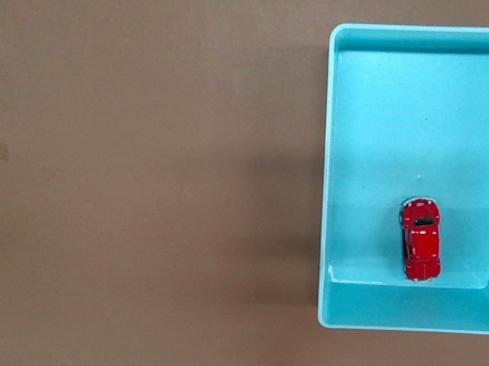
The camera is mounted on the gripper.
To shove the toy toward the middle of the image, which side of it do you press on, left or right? right
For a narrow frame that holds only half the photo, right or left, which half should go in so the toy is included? right
